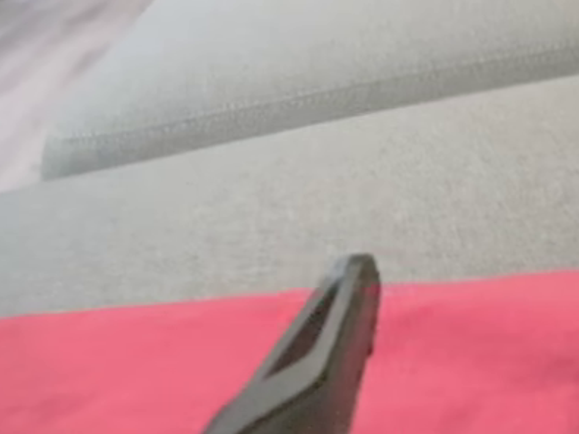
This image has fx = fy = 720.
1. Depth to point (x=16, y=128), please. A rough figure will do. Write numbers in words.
one hundred seventy-six centimetres
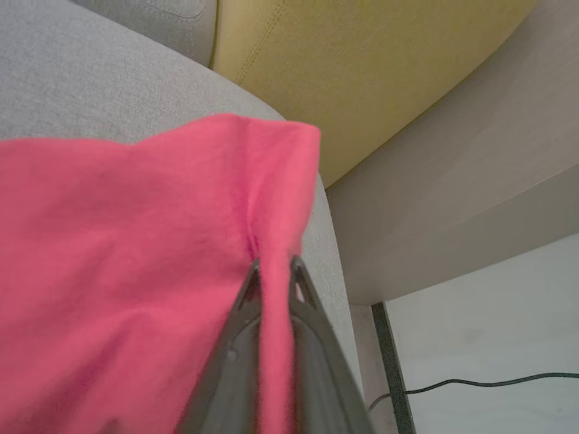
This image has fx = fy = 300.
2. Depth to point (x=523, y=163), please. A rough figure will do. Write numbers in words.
thirty-nine centimetres
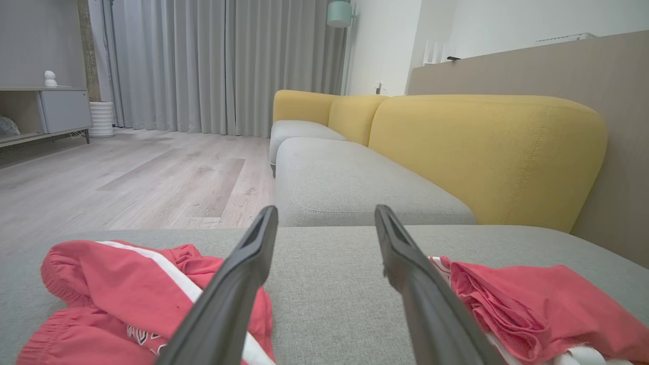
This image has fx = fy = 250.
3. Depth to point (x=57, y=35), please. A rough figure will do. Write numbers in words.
two hundred eleven centimetres
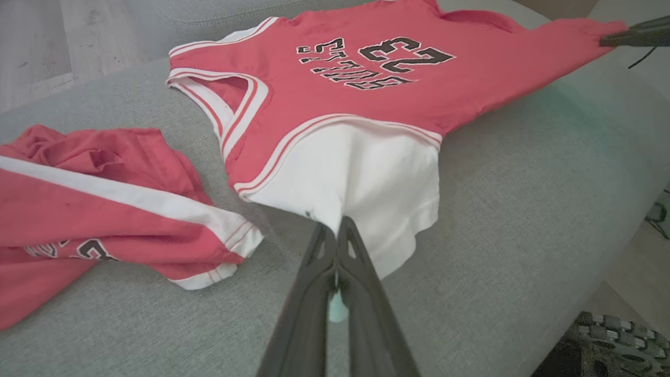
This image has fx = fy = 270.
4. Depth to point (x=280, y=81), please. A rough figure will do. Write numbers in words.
twenty-eight centimetres
